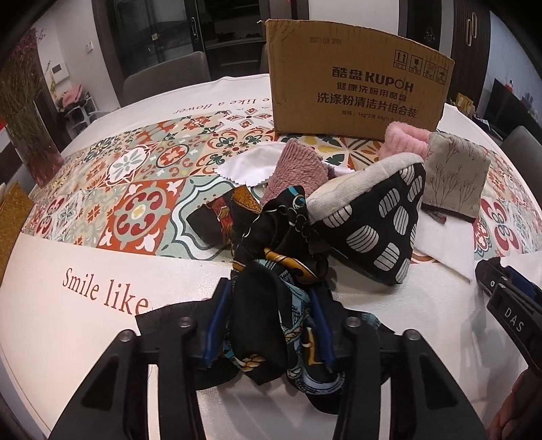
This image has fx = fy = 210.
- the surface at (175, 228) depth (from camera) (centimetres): 17.4
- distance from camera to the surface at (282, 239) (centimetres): 10.0
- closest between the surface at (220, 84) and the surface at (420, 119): surface at (420, 119)
